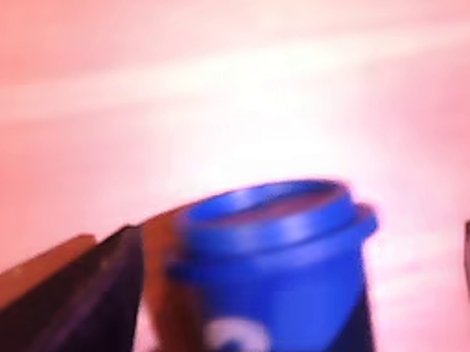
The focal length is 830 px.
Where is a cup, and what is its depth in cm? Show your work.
Pixel: (271, 262)
Opposite edges: (205, 338), (371, 333)
Size in the image = √((371 − 205)² + (338 − 333)²) = 166 px
True size ≈ 2.6 cm
Distance = focal length × true size ÷ size in the image = 830 × 2.6 ÷ 166 = 13.0 cm
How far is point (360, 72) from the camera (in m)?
0.171
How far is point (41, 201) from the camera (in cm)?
15.0
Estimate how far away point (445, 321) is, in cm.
16.3
